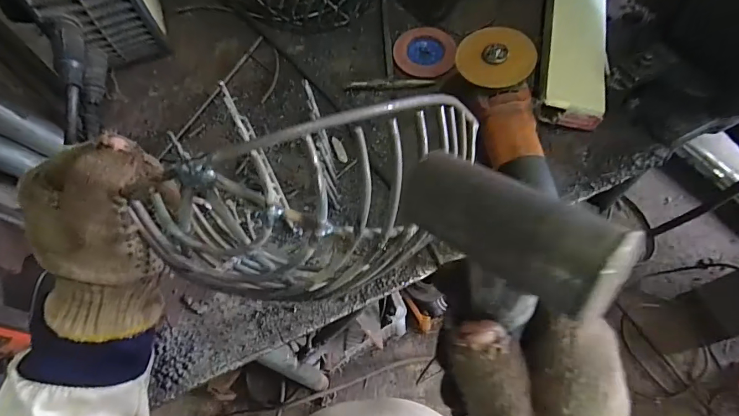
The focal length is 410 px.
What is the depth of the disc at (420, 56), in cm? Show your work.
Endpoints: (392, 52), (455, 52)
Actual size ≈ 9.7 cm
Size in pixels = 455 − 392 = 63 px
Depth = focal length × actual size / size in pixels = 410 × 9.7 / 63 = 63.1 cm
